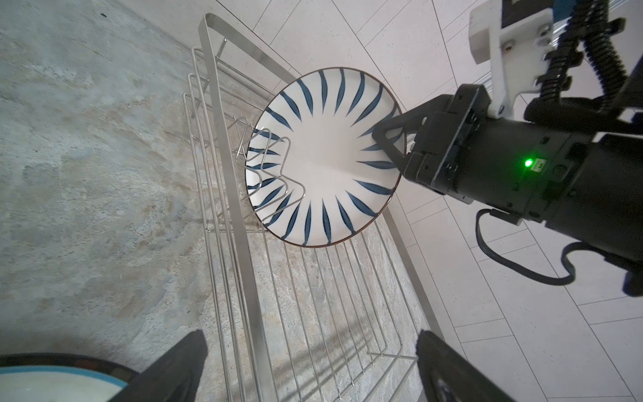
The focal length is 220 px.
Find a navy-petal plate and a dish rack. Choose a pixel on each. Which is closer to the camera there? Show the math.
Navy-petal plate: pixel (320, 118), depth ≈ 28.0 cm
Dish rack: pixel (320, 316), depth ≈ 32.5 cm
Compare the depths: 28.0 < 32.5
Closer to the camera: navy-petal plate
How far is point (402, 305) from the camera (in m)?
0.544
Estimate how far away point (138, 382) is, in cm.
6.4
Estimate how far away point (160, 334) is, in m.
0.183
